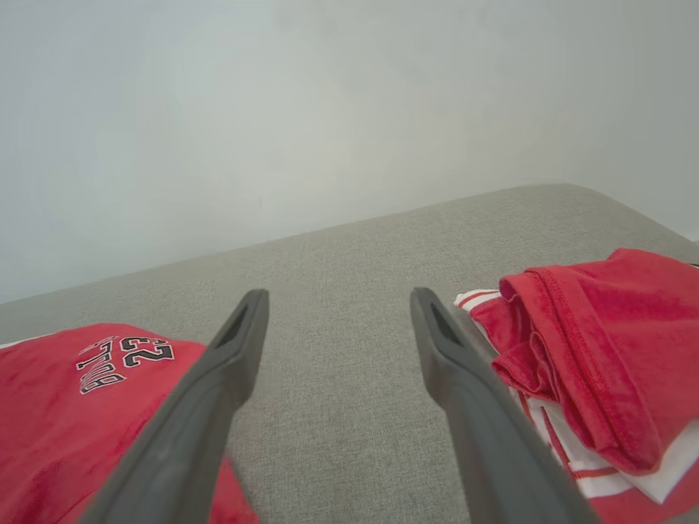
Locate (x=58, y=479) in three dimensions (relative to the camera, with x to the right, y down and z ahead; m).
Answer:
(-0.152, 0.113, 0.180)

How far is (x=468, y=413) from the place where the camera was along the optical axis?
0.072 metres

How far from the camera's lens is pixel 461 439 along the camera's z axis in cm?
7.3

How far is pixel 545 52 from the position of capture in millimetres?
499

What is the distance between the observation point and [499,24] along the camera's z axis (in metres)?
0.479

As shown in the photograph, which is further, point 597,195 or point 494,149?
point 494,149

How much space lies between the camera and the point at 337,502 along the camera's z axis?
186 millimetres

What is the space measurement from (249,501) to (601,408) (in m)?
0.187

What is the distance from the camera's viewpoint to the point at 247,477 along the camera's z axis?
0.664ft

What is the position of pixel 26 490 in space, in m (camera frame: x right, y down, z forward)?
(-0.166, 0.118, 0.176)

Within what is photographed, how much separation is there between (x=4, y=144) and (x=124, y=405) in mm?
550

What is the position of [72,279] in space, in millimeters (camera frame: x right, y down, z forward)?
(-492, 32, 628)

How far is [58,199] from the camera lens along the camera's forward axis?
55.7cm

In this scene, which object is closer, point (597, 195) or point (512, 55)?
point (597, 195)

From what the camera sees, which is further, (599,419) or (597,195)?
(597,195)

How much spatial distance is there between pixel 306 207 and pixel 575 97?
0.448m

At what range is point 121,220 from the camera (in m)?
0.581

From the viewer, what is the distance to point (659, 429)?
156 mm

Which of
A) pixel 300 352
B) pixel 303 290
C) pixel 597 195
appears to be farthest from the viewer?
pixel 597 195

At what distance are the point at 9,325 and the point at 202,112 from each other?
0.356m

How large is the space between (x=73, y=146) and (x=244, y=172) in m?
0.249

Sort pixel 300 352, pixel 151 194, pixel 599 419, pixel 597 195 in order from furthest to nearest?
pixel 151 194 > pixel 597 195 > pixel 300 352 > pixel 599 419

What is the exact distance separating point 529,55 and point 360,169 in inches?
11.36
